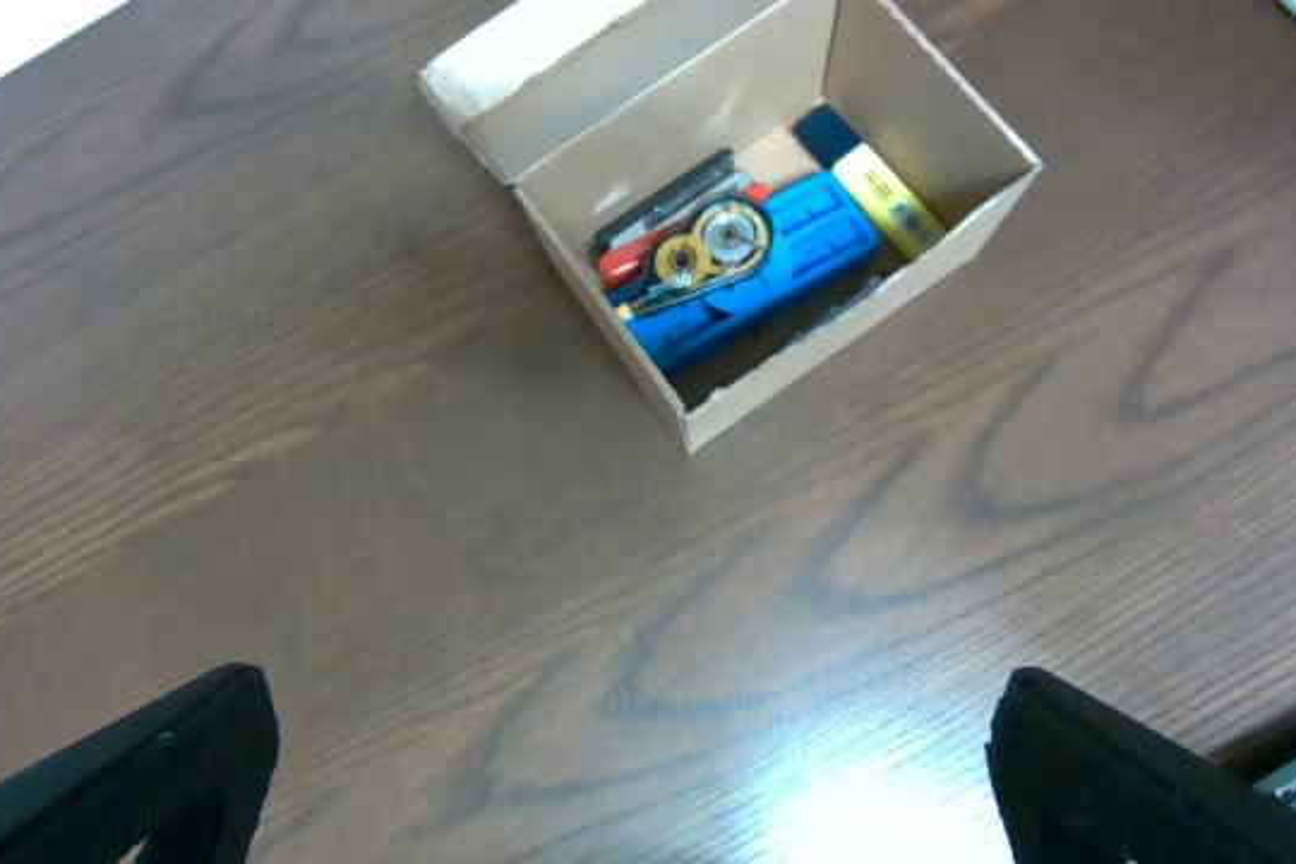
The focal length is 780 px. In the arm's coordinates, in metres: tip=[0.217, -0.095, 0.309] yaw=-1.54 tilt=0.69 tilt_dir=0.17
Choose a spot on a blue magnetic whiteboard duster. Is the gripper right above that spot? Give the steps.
Blue magnetic whiteboard duster: at (824, 248)
Spot straight below the gripper: (690, 632)
Offset right in the image ~ 0.073 m
Offset up in the image ~ 0.199 m
Image right, in the arm's axes = (cos(yaw), sin(yaw)) = (cos(-1.54), sin(-1.54)) = (0.031, -1.000)
Image up, in the arm's axes = (-sin(yaw), cos(yaw)) = (1.000, 0.031)
Move = offset right * image right + offset up * image up = 0.073 * (0.031, -1.000) + 0.199 * (1.000, 0.031) = (0.201, -0.067) m
Target = tip + move = (0.217, -0.095) + (0.201, -0.067) = (0.418, -0.162) m
Distance to move = sqrt(0.201**2 + (-0.067)**2) = 0.212 m
Lined up (within 0.02 m)? 0.212 >= 0.02, so no
